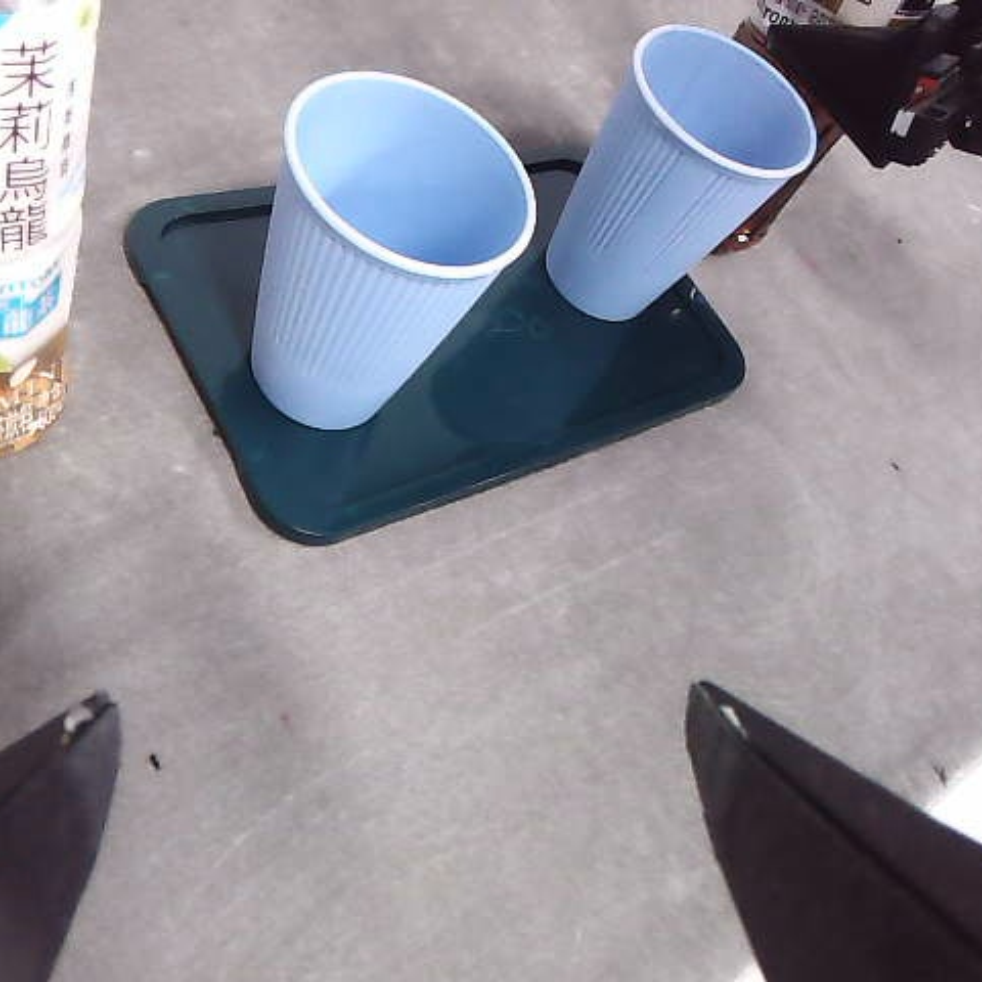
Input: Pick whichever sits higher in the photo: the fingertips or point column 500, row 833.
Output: the fingertips
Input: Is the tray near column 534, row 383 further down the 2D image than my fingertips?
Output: no
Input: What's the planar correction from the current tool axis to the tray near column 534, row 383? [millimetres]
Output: 56 right; 27 down
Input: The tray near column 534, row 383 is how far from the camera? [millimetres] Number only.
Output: 411
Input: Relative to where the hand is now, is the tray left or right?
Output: right
